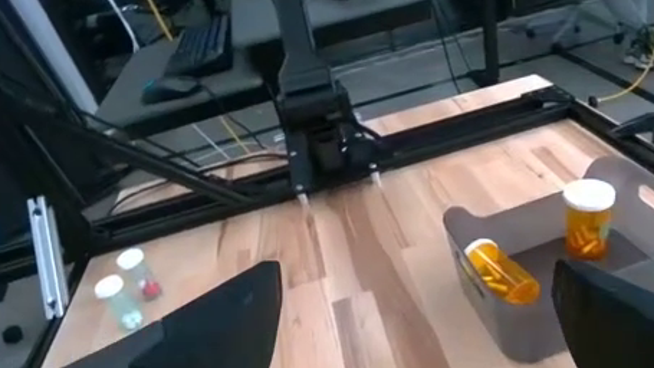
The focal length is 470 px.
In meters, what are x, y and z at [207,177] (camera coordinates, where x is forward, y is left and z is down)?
(0.669, 0.163, -0.009)

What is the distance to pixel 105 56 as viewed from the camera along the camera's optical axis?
354.7 centimetres

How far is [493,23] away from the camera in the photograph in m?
2.668

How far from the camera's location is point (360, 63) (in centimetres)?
372.2

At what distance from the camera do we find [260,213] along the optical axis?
673 mm

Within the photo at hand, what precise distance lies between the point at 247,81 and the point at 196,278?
1.748 ft

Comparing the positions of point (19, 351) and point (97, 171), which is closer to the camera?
point (19, 351)

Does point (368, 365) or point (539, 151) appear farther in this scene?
point (539, 151)

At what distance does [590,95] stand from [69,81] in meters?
3.241

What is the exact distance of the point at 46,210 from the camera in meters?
0.636

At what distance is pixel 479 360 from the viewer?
383 millimetres

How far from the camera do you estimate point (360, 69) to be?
3.634 meters

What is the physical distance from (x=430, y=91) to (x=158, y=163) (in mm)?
2584

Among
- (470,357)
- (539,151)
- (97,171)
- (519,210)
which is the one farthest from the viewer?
(97,171)

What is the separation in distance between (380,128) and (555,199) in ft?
1.285

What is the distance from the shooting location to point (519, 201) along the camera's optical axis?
1.784ft

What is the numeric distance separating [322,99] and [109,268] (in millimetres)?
366

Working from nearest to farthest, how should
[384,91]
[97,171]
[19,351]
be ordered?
[19,351] < [97,171] < [384,91]

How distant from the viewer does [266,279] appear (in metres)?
0.096

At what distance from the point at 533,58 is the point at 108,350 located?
3.475m

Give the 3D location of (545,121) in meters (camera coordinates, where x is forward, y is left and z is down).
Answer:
(0.675, -0.332, -0.095)

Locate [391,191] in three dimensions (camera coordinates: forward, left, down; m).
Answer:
(0.633, -0.090, 0.011)
